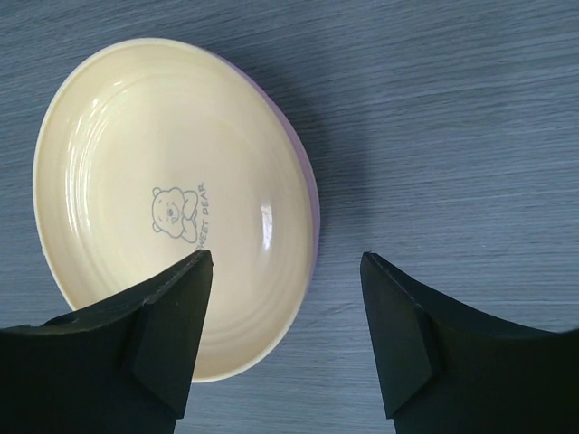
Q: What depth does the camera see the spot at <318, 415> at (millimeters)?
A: It's roughly 270 mm from the lens.
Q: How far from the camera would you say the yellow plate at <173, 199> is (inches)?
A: Its depth is about 9.1 in.
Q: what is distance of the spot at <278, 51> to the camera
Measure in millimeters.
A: Close to 220 mm.
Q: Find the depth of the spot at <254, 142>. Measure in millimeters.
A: It's roughly 205 mm from the lens.
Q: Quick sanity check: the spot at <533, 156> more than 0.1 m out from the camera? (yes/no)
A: Yes.
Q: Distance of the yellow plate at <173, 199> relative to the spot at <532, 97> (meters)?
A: Approximately 0.220 m.
